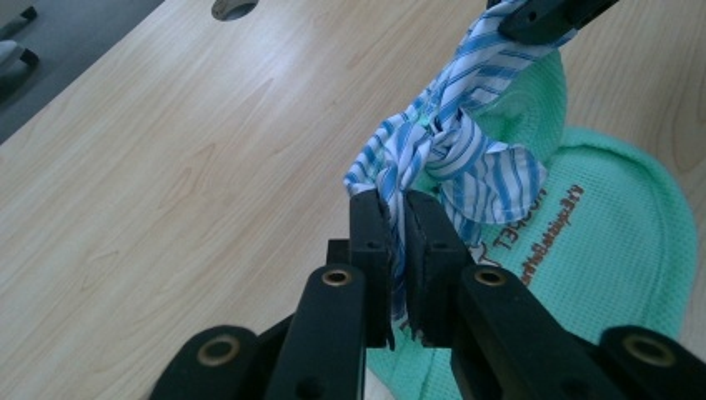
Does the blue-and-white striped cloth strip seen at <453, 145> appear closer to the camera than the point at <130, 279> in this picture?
yes
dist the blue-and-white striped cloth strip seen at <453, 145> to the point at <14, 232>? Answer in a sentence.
A string stretched from the blue-and-white striped cloth strip seen at <453, 145> to the point at <14, 232> would measure 0.328 meters.
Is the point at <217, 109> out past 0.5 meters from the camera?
no
